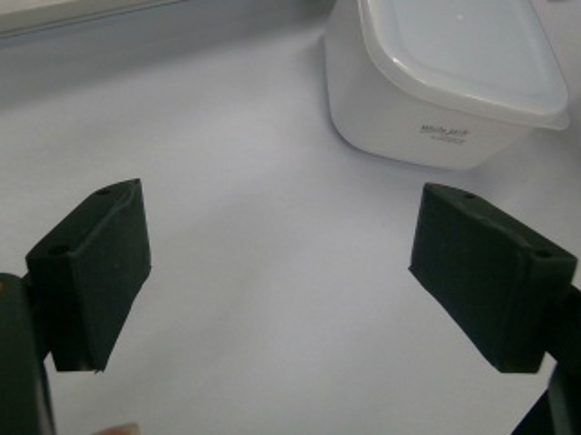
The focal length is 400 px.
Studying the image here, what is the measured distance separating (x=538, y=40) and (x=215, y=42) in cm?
18.3

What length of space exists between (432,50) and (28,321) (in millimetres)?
194

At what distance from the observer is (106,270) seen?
79mm

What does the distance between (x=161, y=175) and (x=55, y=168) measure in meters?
0.05

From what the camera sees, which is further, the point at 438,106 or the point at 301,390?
the point at 438,106

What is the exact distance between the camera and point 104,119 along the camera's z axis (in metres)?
0.19

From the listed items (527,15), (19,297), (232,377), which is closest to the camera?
(19,297)

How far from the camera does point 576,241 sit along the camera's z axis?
26.8 centimetres

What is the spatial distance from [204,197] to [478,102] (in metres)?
0.13

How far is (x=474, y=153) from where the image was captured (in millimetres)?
233

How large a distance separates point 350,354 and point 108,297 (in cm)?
12.7

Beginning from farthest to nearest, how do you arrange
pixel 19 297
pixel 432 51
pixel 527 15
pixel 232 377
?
pixel 527 15, pixel 432 51, pixel 232 377, pixel 19 297

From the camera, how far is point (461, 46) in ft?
0.66

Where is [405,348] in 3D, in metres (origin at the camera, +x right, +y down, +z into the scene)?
(0.053, 0.061, 0.190)

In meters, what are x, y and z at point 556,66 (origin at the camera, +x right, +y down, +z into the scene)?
(0.140, -0.080, 0.221)

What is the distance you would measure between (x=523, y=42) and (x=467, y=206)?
178 mm

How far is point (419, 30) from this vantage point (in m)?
0.19

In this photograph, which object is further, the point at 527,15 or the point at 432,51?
the point at 527,15

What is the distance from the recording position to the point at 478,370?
19.9 cm

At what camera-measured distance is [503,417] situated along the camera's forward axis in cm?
19.2

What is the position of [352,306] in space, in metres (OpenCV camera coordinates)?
(0.029, 0.042, 0.191)

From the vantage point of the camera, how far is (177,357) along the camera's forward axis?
0.15 meters

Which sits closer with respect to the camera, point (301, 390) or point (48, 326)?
point (48, 326)
